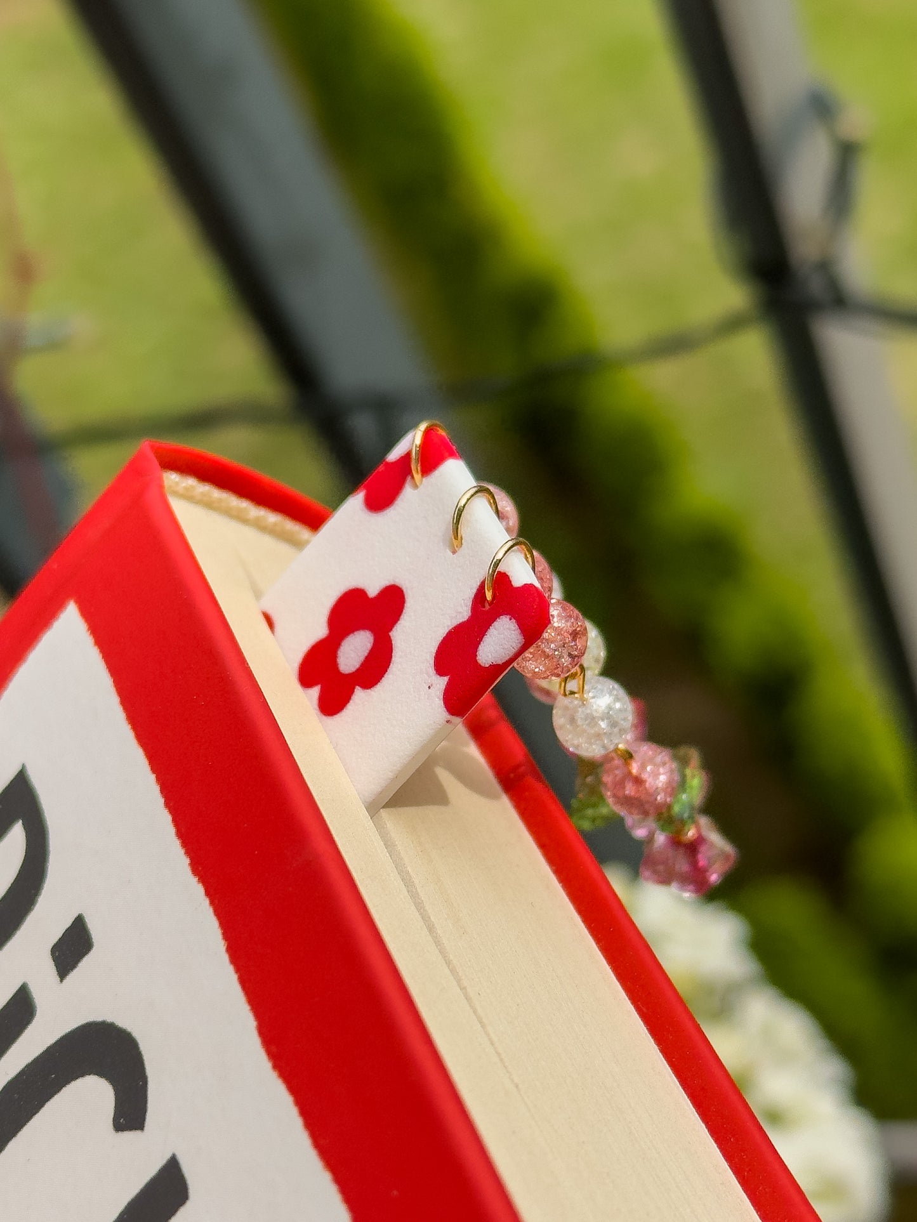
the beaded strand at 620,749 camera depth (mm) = 152
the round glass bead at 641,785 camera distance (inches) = 6.0
